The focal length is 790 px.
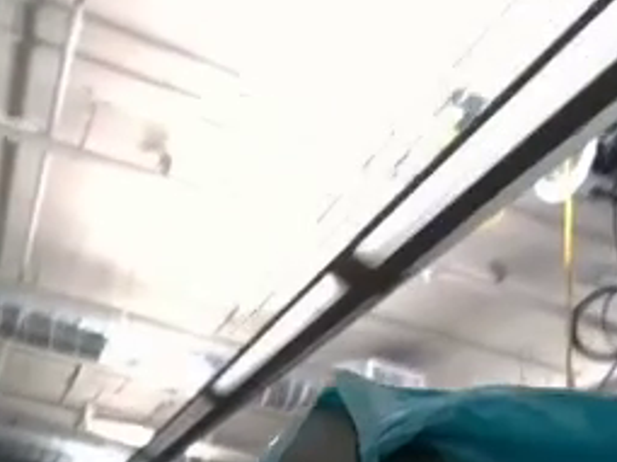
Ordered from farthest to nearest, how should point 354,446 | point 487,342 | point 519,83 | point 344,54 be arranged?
1. point 487,342
2. point 344,54
3. point 519,83
4. point 354,446

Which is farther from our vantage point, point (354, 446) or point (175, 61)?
point (175, 61)

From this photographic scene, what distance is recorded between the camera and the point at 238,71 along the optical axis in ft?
8.673

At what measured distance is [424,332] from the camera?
3.953 meters

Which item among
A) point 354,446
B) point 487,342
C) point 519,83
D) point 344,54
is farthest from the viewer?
point 487,342

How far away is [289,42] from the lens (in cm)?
251.3

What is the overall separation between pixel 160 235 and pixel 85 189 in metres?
0.385

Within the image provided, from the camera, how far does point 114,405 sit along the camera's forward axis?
15.542 ft

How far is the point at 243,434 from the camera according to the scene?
4.877 m

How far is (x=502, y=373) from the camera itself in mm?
4150

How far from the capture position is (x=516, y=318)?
12.174 ft

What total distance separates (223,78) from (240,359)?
0.962 meters

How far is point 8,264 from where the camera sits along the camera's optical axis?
3.812m

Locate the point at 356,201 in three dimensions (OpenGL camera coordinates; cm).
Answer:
(18.6, 10.8, -311.5)

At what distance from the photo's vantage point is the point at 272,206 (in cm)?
321.0

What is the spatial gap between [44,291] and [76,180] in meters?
1.000

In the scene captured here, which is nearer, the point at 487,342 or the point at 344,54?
the point at 344,54

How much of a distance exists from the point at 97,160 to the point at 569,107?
6.279 feet

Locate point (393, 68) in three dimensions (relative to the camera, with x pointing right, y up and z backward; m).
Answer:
(0.265, 0.510, -2.562)

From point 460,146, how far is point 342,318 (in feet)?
2.463

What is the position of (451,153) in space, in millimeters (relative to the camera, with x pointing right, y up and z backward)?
(285, 152, -1610)

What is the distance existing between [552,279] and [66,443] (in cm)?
322.7
